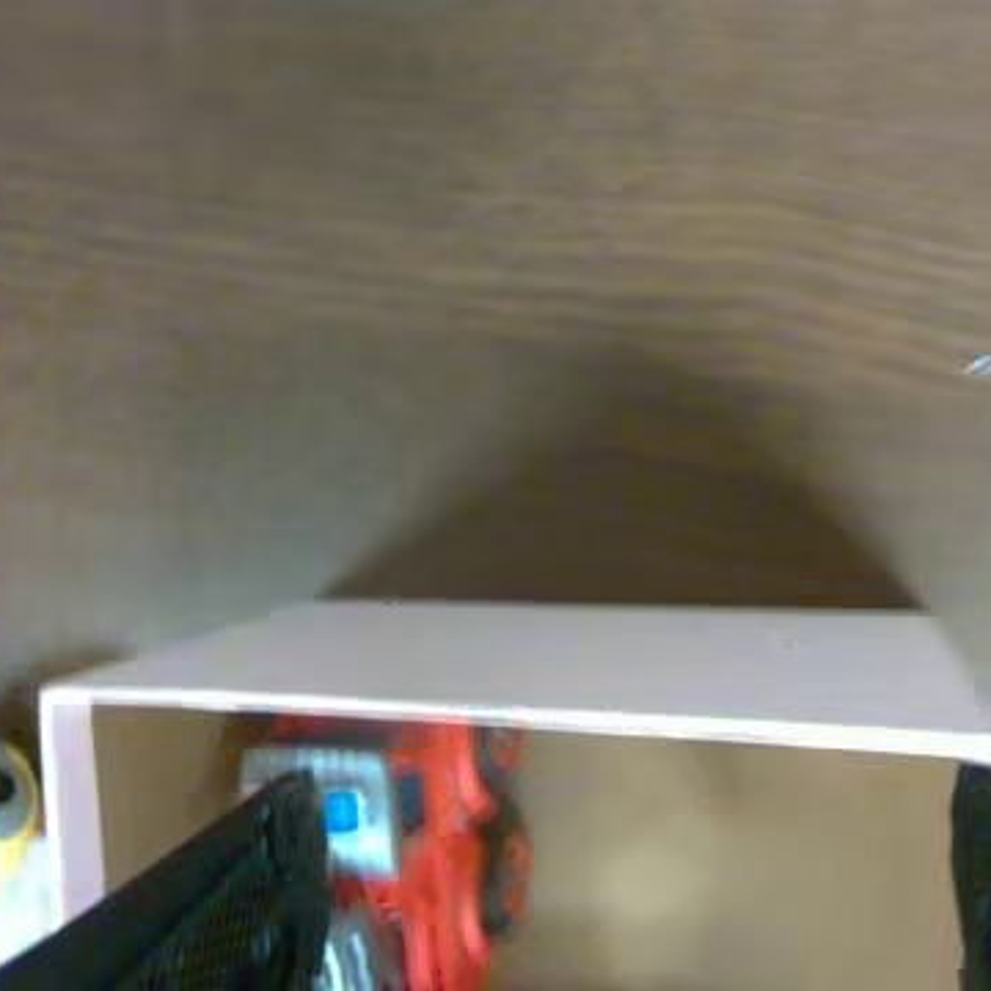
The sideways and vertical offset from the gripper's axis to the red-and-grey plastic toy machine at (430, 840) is 0.046 m to the left and 0.100 m down.
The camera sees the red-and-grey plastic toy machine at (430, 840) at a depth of 0.222 m.
